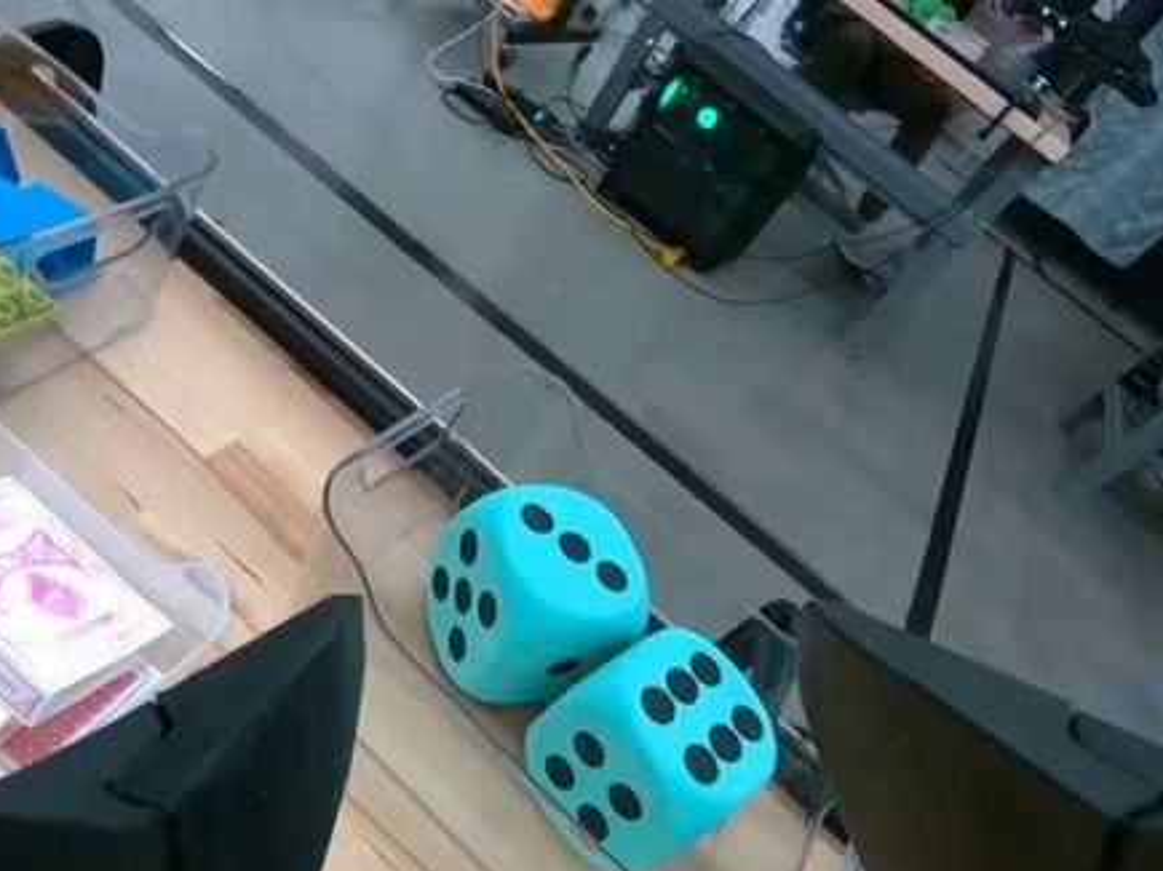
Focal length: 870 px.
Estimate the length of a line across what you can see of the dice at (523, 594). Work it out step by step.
Actual size ≈ 10.5 cm
Edges: (434, 639), (630, 541)
Size in pixels = √((630 - 434)² + (639 - 541)²) = 219 px
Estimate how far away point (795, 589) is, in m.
2.041
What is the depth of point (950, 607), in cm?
229.2
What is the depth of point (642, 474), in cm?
205.7
